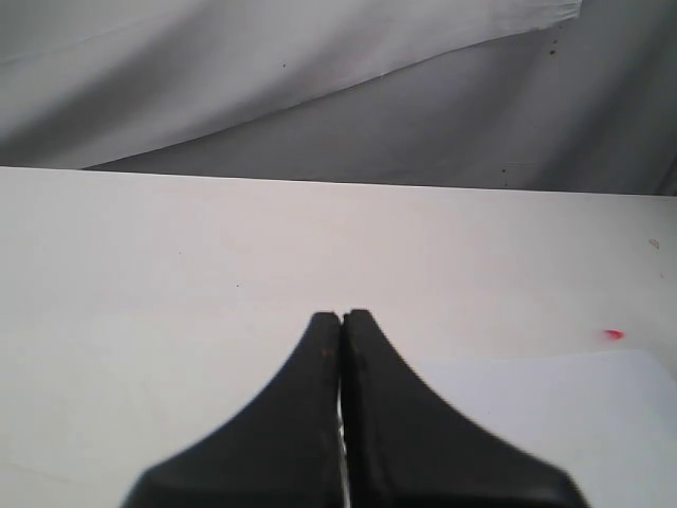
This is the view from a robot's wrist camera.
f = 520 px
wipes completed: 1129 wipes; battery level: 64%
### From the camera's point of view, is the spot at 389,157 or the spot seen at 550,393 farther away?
the spot at 389,157

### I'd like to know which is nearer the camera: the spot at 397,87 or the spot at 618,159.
the spot at 397,87

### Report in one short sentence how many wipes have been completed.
1129 wipes have been completed.

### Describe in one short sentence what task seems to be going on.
The gripper is held over a mostly empty pale surface, but no clear task can be made out.

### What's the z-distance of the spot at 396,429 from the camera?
around 6.9 centimeters

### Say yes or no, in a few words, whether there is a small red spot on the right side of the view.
Yes, there is.

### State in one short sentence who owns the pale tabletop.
I can't tell from the photo who owns the pale tabletop.

